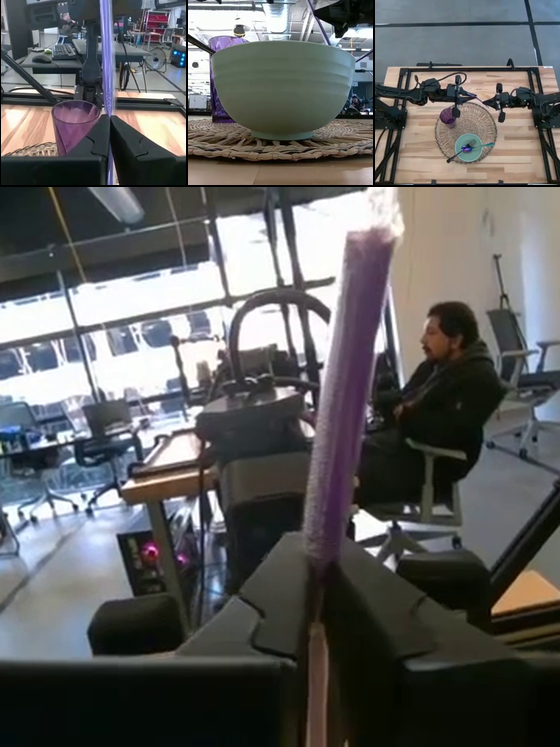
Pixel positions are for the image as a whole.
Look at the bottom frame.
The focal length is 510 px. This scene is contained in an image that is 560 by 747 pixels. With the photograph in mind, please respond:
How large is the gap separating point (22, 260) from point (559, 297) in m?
4.465

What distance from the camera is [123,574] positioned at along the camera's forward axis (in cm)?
337.9

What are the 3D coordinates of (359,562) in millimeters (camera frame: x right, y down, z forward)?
(14, 17, 89)

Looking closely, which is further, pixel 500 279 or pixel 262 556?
pixel 500 279

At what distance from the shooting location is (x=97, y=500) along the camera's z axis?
4759 mm

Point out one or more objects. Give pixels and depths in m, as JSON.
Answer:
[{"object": "table", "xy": [172, 484], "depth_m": 1.890}]

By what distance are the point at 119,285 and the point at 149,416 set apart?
1197 mm

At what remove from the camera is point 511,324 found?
4152 mm

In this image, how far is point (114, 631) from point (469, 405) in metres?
2.064

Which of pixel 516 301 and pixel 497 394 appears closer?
pixel 497 394

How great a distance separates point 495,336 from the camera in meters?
4.147

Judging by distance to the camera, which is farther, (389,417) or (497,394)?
(389,417)

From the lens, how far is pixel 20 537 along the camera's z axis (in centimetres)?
464.8

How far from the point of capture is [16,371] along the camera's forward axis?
14.918 feet

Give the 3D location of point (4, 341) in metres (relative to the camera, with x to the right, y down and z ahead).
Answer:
(-2.512, -1.139, 4.518)

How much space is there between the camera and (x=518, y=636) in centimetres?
60.8

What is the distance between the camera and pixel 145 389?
182.81 inches

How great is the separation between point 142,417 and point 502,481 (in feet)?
10.133
